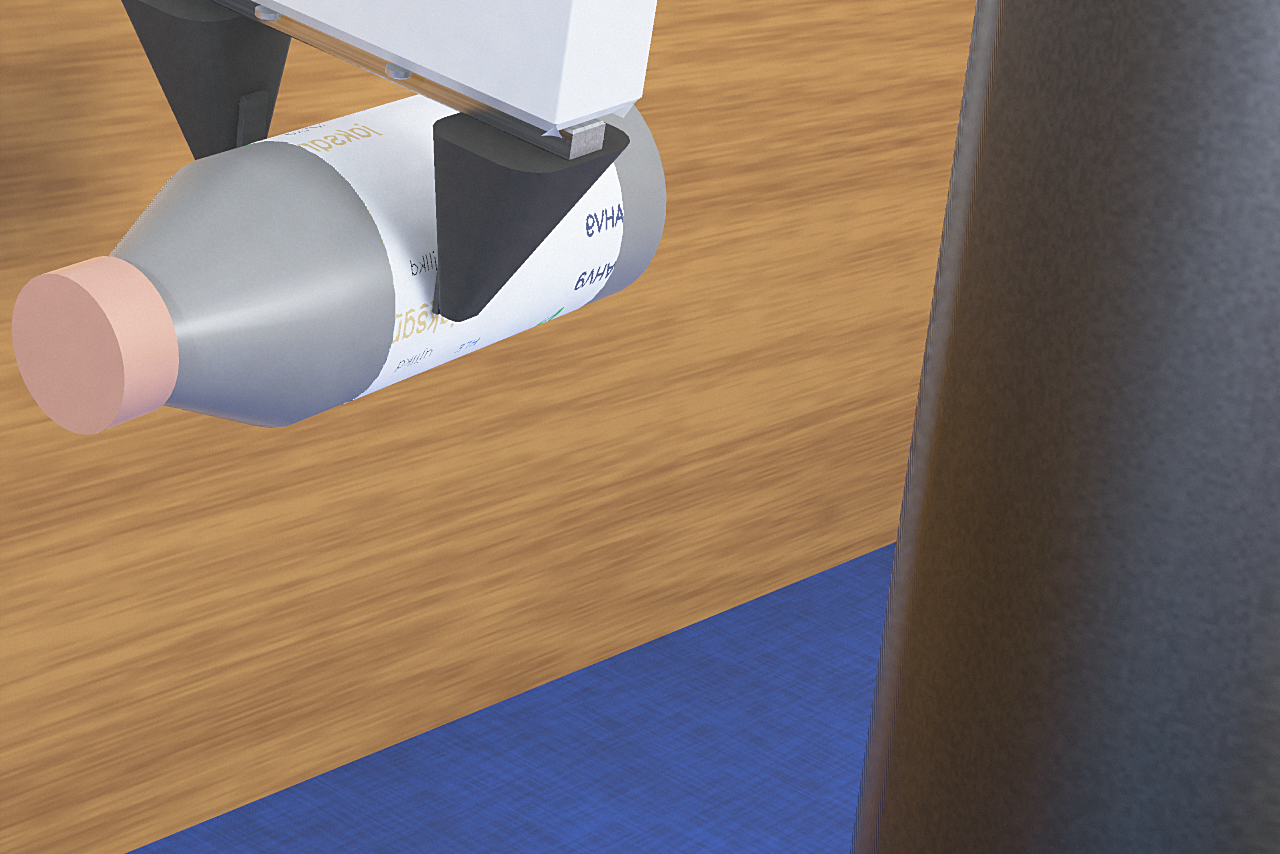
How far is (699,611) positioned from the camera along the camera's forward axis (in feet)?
3.298

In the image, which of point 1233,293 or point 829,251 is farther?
point 829,251

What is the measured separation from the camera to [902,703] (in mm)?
228

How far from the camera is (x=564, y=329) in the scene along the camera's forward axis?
0.872 meters

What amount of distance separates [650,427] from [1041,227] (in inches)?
28.51

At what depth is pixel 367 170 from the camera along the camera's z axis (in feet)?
1.693

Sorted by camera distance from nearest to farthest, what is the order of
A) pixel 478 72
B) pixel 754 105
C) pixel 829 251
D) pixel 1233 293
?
pixel 1233 293, pixel 478 72, pixel 754 105, pixel 829 251

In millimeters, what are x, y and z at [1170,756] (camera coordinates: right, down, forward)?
(40, 25, 204)

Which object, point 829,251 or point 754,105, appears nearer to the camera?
point 754,105

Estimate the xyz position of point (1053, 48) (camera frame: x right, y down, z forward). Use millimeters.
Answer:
(32, -29, 209)

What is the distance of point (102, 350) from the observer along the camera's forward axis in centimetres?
47.9

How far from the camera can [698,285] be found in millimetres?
927

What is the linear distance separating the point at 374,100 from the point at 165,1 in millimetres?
230

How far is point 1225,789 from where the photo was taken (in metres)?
0.202

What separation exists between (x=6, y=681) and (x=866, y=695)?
355 mm

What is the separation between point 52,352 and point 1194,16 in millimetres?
326

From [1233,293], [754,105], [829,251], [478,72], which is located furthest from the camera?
[829,251]

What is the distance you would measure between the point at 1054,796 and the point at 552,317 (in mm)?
367

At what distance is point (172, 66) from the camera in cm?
53.3

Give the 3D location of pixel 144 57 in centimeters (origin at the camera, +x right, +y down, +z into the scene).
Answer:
(-12.5, -9.3, 68.3)

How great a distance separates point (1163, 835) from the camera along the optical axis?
20.5 centimetres

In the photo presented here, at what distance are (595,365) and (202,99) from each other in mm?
369
